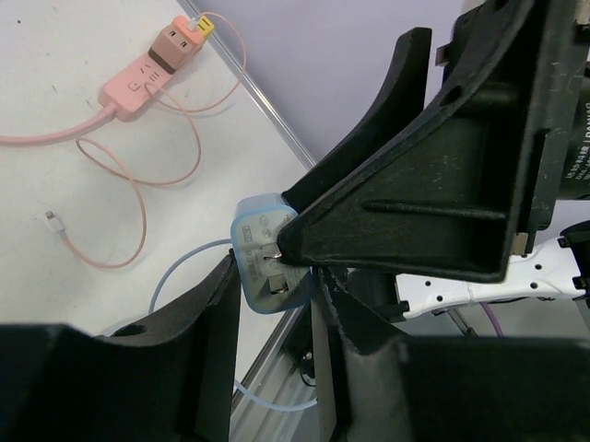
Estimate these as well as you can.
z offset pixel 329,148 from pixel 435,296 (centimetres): 30
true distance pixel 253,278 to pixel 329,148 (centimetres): 62
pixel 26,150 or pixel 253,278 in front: pixel 253,278
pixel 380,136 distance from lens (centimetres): 17
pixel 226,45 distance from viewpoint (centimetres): 66
